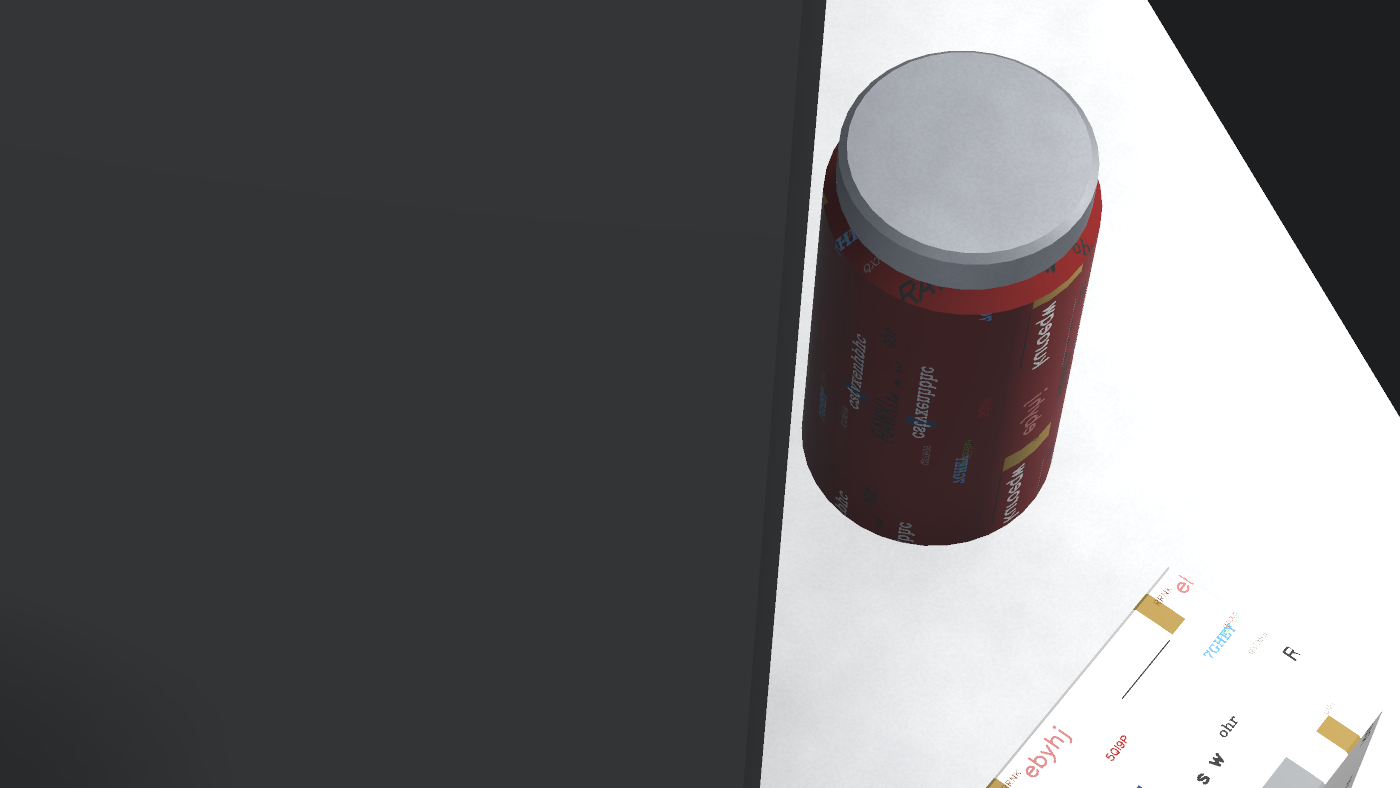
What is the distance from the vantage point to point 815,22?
0.525 metres

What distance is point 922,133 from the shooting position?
901mm

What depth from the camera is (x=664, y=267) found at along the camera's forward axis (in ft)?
1.878

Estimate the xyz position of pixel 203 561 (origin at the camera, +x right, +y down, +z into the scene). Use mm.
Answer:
(-90, 30, 662)

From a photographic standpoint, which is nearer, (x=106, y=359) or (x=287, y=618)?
(x=106, y=359)

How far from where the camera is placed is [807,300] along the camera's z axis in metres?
1.044

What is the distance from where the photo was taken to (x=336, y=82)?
1.756ft

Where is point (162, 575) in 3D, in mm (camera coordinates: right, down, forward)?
(-98, 33, 667)

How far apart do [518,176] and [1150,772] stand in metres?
0.384

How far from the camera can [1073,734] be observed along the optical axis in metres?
0.895

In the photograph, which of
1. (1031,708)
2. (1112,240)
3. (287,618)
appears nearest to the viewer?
(287,618)

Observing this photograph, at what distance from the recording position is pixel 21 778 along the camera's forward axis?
74.4 cm

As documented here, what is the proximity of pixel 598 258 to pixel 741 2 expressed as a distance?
0.070 m

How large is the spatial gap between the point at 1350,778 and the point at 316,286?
1.400 feet

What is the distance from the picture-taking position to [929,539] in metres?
0.994

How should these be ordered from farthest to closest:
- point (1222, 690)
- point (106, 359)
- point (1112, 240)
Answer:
1. point (1112, 240)
2. point (1222, 690)
3. point (106, 359)

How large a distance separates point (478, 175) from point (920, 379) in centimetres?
38.4

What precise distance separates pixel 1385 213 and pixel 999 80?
1.981ft

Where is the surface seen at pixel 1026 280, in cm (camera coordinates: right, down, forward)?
(8.0, -2.8, 89.8)

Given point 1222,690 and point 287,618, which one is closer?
point 287,618

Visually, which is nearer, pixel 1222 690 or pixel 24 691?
pixel 24 691

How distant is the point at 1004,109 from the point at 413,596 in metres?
0.289

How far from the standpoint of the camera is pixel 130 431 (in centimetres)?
62.4
